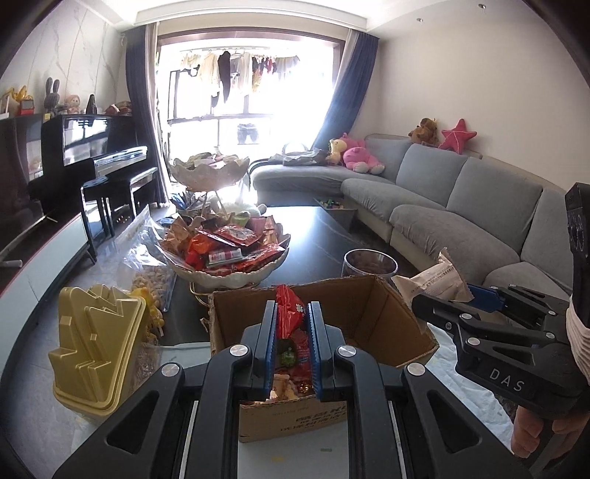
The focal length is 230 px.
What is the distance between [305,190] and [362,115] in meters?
1.56

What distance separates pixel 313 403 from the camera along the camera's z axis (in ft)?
0.53

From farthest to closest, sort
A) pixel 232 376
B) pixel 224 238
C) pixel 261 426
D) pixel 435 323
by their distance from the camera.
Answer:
pixel 224 238 → pixel 261 426 → pixel 435 323 → pixel 232 376

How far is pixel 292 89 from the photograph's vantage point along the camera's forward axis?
8.899ft

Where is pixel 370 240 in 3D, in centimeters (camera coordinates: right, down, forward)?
(60.2, -8.1, 167.5)

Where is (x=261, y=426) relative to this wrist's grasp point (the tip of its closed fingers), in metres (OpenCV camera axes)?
(-0.030, 0.137, 0.040)

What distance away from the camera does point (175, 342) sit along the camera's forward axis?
348 millimetres

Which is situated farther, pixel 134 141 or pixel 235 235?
pixel 134 141

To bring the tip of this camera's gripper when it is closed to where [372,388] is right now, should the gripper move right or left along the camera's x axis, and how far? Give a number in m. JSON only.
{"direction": "right", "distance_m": 0.025}

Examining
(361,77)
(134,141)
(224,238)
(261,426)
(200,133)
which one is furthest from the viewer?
(200,133)

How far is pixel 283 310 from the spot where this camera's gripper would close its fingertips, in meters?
0.02

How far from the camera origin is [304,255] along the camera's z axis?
0.65m

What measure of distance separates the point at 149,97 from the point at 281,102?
6.699 ft

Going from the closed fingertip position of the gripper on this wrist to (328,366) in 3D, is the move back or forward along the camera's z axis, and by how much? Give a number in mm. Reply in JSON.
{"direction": "back", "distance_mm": 57}

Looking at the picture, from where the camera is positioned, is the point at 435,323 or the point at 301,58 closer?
the point at 435,323

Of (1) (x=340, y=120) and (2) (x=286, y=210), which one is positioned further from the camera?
(1) (x=340, y=120)

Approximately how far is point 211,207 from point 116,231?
1660 mm

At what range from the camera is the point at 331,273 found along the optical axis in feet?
1.89

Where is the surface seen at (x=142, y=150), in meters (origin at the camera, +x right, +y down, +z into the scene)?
(-1.477, -0.986, 1.716)

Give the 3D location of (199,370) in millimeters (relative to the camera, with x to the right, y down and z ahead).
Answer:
(-34, 44, 70)

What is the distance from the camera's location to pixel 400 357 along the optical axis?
0.26m

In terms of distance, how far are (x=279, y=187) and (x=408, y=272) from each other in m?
1.18

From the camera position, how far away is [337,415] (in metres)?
0.21

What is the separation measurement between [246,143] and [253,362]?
14.051 ft

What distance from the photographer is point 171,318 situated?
400 mm

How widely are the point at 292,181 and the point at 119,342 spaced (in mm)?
1733

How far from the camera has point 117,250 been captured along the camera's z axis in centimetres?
32.1
